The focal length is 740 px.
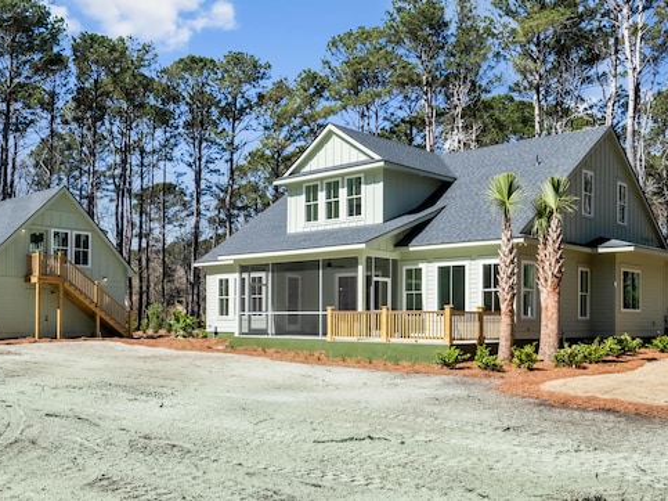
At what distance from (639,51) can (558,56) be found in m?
5.48

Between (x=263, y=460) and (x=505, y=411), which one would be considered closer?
(x=263, y=460)

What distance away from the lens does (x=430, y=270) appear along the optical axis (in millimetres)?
21824

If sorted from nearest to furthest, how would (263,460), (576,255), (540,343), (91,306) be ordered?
(263,460) < (540,343) < (576,255) < (91,306)

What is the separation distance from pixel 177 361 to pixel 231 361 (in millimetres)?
1413

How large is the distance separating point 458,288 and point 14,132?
125 ft

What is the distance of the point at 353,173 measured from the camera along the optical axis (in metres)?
24.2

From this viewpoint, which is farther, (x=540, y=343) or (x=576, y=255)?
(x=576, y=255)

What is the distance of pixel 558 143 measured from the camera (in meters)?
24.3

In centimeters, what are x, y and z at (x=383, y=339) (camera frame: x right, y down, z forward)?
(129, 233, 1933)

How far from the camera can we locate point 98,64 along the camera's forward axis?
43510 mm

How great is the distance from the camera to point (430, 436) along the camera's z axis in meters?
8.76

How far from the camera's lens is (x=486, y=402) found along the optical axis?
11.9 metres

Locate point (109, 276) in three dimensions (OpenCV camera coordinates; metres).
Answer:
(-10.22, 1.17, 33.06)

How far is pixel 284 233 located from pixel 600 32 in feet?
62.2

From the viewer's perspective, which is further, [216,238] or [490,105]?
[216,238]

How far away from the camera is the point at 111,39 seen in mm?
42876

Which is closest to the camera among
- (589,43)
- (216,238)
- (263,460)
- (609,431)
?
(263,460)

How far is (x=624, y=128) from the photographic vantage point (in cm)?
3896

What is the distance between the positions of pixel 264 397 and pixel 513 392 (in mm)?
4374

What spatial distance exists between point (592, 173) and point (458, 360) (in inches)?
364

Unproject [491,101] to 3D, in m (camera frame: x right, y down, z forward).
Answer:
(8.82, -8.34, 41.86)

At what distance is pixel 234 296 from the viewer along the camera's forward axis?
92.3ft
